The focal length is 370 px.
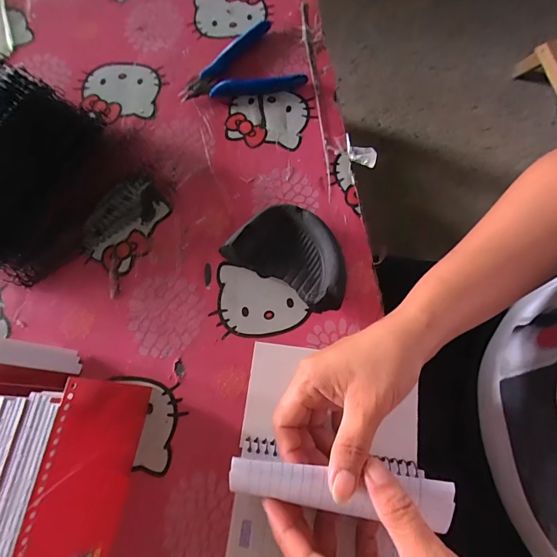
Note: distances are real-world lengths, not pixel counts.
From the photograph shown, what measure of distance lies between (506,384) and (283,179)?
26.2cm

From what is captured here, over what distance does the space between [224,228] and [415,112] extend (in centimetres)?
125.9

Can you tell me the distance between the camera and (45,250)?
0.33 meters

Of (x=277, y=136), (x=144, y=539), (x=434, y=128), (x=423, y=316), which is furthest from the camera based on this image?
(x=434, y=128)

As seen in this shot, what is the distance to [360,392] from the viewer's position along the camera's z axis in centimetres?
22.3

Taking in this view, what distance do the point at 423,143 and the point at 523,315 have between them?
114.3 centimetres

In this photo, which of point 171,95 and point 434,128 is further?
point 434,128

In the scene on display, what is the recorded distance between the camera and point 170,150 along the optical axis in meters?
0.35

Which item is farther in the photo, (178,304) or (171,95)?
(171,95)

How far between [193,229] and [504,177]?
132.8 cm

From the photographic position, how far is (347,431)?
218 mm

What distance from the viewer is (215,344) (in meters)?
0.30

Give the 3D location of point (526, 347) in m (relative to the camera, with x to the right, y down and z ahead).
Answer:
(0.207, 0.057, 0.310)

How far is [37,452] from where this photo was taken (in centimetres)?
21.4

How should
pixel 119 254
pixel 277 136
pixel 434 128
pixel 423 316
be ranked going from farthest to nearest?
pixel 434 128, pixel 277 136, pixel 119 254, pixel 423 316

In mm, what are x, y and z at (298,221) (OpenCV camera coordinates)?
(17, -48, 316)

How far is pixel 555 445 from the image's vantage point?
26.7 cm

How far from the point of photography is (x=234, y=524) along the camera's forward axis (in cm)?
25.9

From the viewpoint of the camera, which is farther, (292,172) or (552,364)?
(292,172)

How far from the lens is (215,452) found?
277 mm

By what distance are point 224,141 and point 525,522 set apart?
415 millimetres

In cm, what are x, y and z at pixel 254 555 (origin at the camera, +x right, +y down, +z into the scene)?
(-1.6, 18.9, 25.4)

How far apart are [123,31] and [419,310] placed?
1.387 ft
